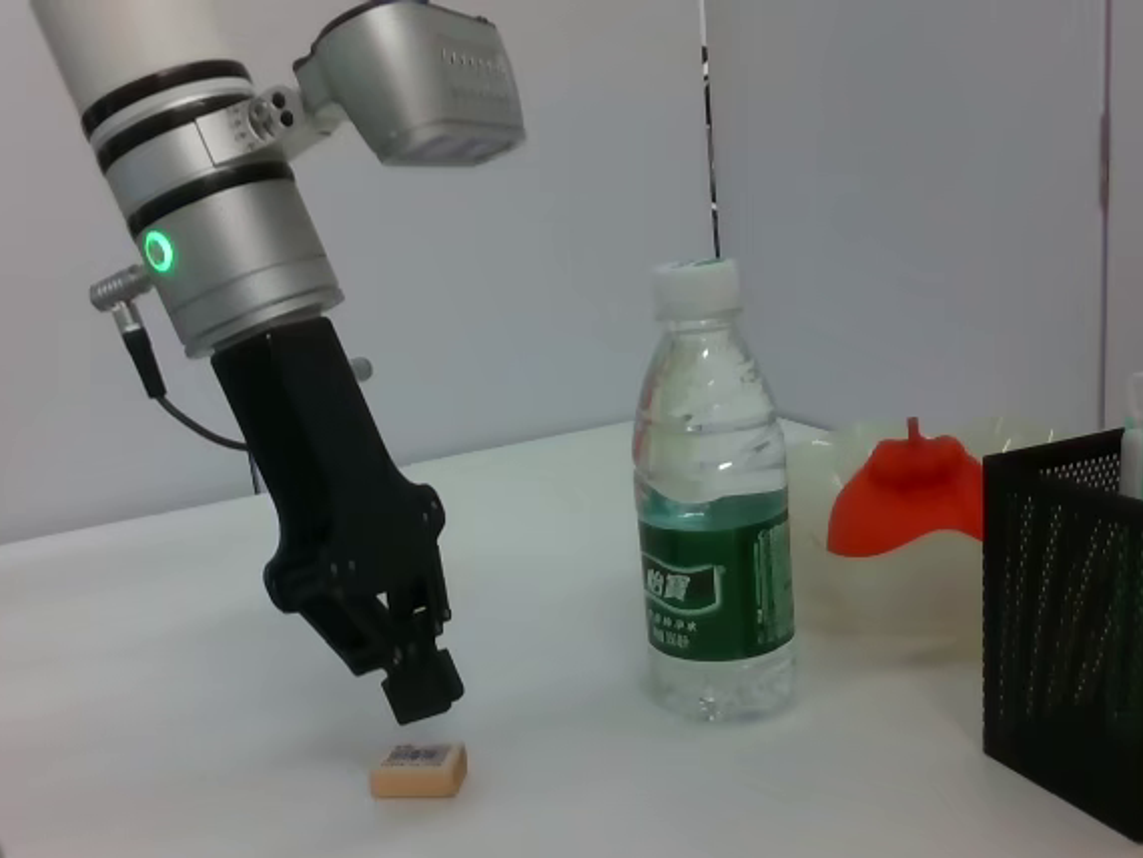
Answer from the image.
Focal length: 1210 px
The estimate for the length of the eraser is 0.03 m.
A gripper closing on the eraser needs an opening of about 0.02 m.
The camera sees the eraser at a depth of 0.44 m.
